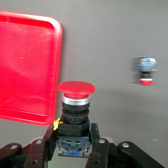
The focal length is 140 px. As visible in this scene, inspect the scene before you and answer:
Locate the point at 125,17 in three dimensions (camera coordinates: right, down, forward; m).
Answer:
(0.114, -0.182, 0.373)

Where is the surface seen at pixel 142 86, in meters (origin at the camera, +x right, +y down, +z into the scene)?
(0.181, 0.007, 0.416)

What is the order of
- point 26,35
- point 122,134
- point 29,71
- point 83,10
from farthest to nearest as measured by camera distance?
point 122,134 → point 29,71 → point 26,35 → point 83,10

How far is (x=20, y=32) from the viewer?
0.402 metres

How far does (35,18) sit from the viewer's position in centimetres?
37.1

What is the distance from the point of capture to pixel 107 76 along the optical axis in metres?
0.416

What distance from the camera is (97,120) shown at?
455 mm

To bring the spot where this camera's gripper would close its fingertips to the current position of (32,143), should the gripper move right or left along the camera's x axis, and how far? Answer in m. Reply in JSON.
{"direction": "left", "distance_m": 0.032}

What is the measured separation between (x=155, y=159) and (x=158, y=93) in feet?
0.803

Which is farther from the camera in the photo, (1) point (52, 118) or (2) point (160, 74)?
(1) point (52, 118)

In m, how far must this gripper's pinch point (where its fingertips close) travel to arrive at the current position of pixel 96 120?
0.303

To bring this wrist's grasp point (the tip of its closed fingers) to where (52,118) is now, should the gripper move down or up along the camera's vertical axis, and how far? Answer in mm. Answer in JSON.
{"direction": "down", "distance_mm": 50}

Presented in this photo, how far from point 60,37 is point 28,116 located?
281mm

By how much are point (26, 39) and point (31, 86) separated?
14.5cm

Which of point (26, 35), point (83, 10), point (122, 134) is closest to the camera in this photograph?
point (83, 10)

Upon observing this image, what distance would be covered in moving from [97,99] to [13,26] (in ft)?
1.101

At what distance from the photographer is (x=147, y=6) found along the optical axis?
0.363 meters

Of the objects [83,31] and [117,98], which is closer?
[83,31]

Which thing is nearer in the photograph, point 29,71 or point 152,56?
point 152,56

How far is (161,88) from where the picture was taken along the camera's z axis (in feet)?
1.356

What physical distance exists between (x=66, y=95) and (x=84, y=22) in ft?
1.012

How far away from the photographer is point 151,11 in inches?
14.37

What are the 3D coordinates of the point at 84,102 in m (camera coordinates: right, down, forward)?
(0.000, 0.018, 0.132)

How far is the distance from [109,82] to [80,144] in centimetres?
30.1

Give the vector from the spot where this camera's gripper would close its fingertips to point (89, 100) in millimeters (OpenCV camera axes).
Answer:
(17, -47, -25)

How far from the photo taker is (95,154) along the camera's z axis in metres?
0.092

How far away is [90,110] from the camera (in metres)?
0.448
